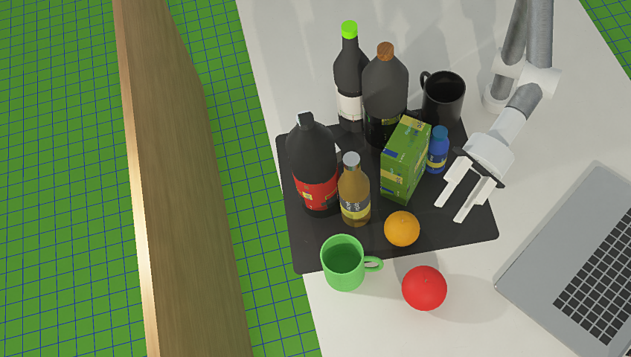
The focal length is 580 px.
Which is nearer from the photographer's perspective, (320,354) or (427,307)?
(427,307)

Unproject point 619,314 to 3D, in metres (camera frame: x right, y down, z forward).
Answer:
(0.551, 0.246, 1.050)

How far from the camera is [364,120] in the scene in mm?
1180

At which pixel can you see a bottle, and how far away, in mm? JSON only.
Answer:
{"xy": [314, 166], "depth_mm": 1014}

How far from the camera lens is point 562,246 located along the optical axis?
112.0 centimetres

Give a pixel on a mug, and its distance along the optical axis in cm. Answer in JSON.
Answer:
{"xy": [442, 92], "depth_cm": 129.6}

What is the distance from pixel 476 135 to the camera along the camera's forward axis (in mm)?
924

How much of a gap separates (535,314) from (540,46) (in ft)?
1.582

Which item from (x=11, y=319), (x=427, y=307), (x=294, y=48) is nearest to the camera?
(x=427, y=307)

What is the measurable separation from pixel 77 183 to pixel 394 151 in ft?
5.043

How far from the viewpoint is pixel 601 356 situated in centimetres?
102.0

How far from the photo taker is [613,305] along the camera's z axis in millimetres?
1058

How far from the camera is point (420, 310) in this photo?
3.521 feet

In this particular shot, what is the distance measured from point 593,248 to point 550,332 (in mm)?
190

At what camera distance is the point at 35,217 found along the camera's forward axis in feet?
7.019

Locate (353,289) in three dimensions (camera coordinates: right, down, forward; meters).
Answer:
(0.073, 0.217, 1.129)

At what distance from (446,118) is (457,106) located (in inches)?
1.48

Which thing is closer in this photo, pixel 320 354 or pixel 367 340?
pixel 367 340

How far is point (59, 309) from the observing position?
6.439ft

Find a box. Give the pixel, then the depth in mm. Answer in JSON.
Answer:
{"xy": [404, 159], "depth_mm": 1059}
